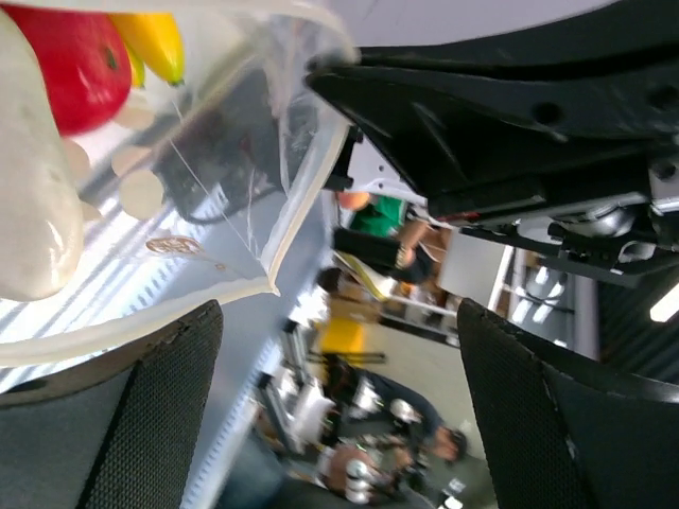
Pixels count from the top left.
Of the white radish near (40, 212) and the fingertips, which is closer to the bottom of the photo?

the fingertips

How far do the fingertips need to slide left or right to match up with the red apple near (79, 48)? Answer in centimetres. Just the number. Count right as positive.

-13.9

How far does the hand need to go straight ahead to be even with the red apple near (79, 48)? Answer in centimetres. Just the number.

14.6

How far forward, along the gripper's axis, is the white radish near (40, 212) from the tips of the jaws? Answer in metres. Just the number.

0.029

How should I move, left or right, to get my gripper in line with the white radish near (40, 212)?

left

